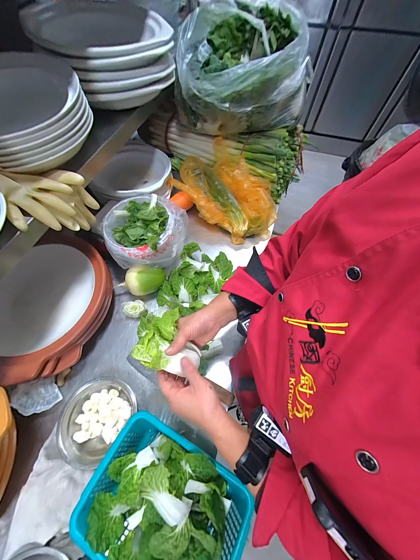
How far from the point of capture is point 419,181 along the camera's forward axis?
0.176m

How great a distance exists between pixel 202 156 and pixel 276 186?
34.2 cm

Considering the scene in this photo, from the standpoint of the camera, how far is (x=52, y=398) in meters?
0.535

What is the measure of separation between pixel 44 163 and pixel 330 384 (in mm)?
618

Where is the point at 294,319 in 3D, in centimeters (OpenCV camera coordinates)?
(9.8, 4.6, 24.6)

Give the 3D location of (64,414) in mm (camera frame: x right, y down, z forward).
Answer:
(-340, 315, 494)

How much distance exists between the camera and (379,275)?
0.171 meters

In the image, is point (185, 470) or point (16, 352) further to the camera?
point (16, 352)

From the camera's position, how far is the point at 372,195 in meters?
0.194

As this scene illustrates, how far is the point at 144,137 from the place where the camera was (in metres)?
0.966

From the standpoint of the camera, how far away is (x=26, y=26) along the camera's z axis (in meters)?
0.475

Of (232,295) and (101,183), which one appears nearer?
(232,295)

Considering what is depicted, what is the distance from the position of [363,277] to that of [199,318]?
0.920 feet

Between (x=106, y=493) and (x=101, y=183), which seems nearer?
(x=106, y=493)

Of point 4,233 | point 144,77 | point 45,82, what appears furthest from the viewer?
point 144,77

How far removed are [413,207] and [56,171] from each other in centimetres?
60.8

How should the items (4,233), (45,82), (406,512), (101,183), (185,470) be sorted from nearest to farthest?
(406,512), (4,233), (185,470), (45,82), (101,183)

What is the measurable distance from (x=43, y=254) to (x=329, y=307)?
2.440 feet

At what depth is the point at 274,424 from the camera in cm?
31.5

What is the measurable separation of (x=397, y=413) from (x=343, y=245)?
0.465 ft

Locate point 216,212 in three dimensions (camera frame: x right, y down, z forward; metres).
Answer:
(0.024, -0.245, 0.765)

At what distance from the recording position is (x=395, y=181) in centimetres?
18.5

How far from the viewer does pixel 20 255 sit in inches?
26.35
